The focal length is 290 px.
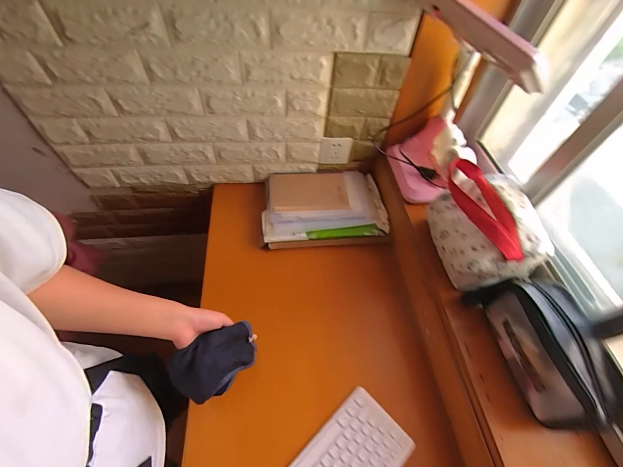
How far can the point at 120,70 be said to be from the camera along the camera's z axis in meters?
0.611

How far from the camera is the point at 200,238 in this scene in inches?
44.57

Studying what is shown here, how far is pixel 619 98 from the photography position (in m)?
0.410

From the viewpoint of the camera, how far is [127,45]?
57.2cm

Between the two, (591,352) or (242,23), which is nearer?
(591,352)

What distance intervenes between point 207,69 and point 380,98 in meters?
0.399

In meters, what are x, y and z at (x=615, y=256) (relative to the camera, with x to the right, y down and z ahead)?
(0.503, 0.038, 0.480)

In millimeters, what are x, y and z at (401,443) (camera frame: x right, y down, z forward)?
(161, 376, 521)

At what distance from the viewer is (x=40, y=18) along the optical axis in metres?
0.529

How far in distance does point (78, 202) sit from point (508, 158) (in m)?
1.314

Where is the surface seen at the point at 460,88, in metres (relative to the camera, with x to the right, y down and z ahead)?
(0.332, -0.323, 0.646)

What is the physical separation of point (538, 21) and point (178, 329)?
886mm

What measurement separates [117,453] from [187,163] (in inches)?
26.30

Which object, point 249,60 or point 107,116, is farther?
point 107,116

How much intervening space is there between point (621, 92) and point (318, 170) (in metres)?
0.632

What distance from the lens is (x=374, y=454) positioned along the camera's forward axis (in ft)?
1.673

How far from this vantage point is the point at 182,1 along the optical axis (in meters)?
0.530

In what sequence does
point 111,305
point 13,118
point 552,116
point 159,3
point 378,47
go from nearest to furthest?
point 111,305 < point 159,3 < point 378,47 < point 13,118 < point 552,116

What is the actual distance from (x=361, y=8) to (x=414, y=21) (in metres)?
0.109

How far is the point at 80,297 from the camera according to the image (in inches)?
15.26

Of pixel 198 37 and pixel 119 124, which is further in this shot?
pixel 119 124

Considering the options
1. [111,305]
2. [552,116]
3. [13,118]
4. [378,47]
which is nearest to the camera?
[111,305]

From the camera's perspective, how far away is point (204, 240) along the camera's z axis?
1.140 metres
